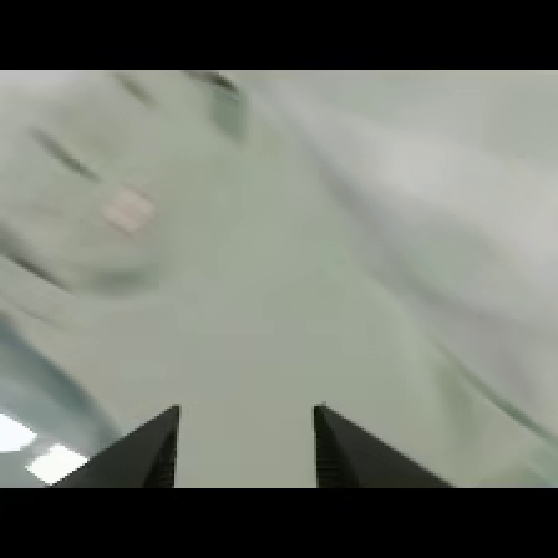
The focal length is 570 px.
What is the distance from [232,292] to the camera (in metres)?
0.32

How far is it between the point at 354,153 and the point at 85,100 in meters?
0.17

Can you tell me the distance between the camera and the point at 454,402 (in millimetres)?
275

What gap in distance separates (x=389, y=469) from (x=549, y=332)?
0.500 ft

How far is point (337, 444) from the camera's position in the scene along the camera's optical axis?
16.4cm

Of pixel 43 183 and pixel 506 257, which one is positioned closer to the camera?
pixel 506 257

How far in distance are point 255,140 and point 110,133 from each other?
95 mm

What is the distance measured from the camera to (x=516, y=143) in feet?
0.84

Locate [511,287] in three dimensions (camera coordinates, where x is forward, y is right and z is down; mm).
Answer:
(258, 122, -10)

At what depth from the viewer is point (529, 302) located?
0.26 m

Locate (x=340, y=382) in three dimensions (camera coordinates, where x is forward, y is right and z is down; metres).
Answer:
(0.299, 0.051, 0.038)

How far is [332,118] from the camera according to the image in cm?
29.1

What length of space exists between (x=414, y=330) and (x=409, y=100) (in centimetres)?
11.0

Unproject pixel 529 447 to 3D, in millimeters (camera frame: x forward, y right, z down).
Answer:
(263, 132, 63)

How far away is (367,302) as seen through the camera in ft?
0.95

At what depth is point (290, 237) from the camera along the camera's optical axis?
304 mm

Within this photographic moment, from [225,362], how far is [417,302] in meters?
0.11

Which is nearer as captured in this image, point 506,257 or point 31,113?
point 506,257

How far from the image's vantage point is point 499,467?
26.9cm

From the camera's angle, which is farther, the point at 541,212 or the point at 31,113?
the point at 31,113
